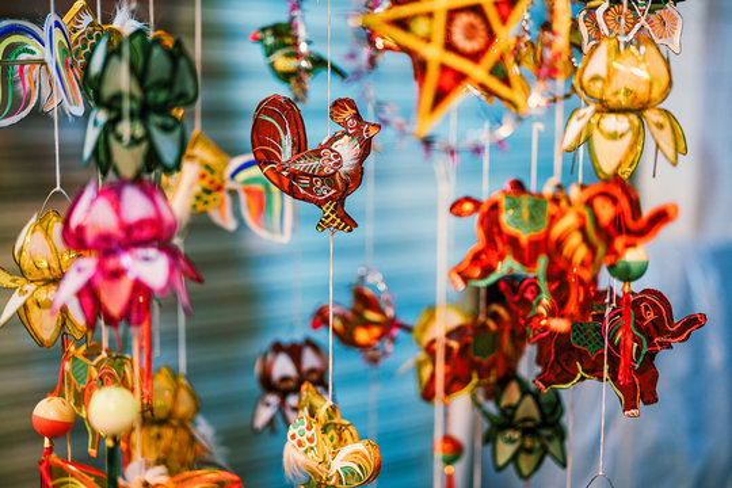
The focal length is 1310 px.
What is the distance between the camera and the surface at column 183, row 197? 36 in.
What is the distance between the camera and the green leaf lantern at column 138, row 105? 26 in.
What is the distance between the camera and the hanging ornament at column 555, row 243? 31 in.
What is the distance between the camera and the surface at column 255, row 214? 38 in.
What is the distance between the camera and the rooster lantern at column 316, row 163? 29 in.
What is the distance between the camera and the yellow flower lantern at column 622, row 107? 29 in.
